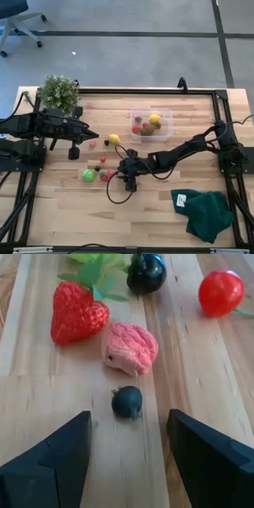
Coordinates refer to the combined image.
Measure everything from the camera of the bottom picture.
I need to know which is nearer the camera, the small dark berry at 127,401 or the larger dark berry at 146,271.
small dark berry
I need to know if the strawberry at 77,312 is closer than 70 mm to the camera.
no
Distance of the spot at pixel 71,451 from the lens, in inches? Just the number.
2.7
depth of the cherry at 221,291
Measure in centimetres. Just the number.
13.0
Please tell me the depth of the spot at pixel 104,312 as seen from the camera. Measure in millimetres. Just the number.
118
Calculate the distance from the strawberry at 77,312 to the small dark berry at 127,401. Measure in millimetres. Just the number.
51
